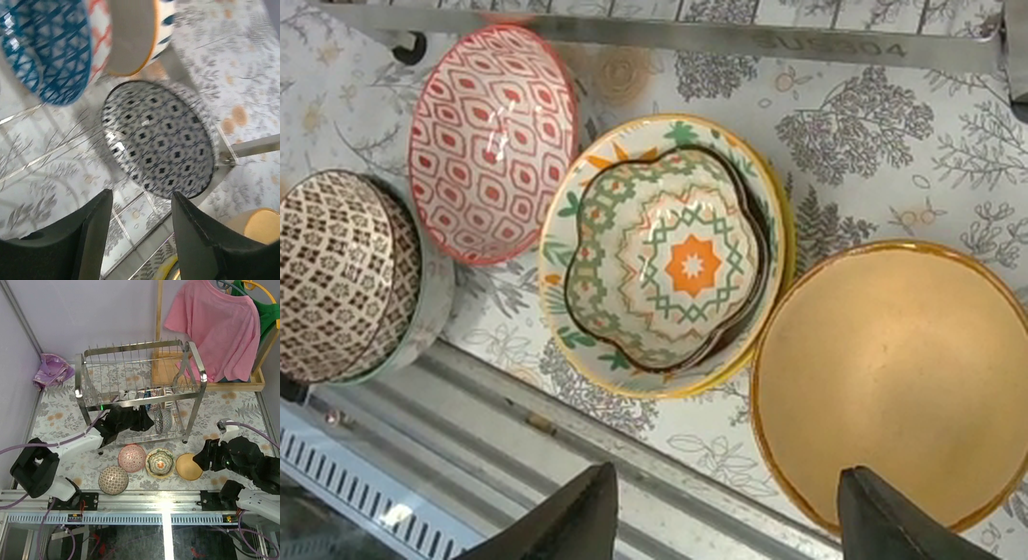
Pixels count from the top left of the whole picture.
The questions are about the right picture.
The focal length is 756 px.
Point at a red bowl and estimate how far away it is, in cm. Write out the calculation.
Location: (490, 116)
Edge pixels: (442, 247), (538, 36)
Apparent size = √((538 − 442)² + (247 − 36)²) = 232 px
True size ≈ 11.5 cm
Distance from the camera = focal length × true size ÷ apparent size = 756 × 11.5 ÷ 232 = 37.5 cm
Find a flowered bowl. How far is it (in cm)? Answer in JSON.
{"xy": [667, 270], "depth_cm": 36.2}
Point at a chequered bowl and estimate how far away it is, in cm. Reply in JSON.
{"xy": [337, 276], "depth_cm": 39.4}
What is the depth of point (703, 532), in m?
0.379
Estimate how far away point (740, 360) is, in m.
0.315
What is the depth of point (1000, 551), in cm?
8.3
